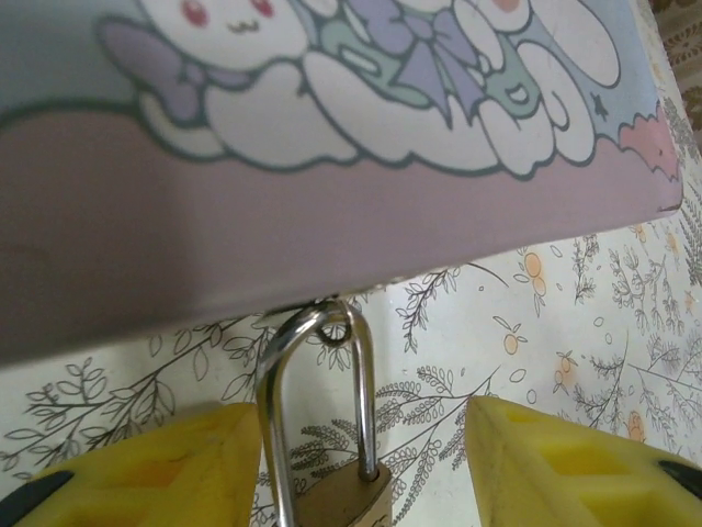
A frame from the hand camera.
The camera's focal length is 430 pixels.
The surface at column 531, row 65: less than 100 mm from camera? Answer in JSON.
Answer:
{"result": true}
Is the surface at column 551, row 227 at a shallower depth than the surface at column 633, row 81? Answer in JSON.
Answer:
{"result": true}
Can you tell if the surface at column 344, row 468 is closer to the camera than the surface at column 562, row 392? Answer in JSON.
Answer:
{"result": true}
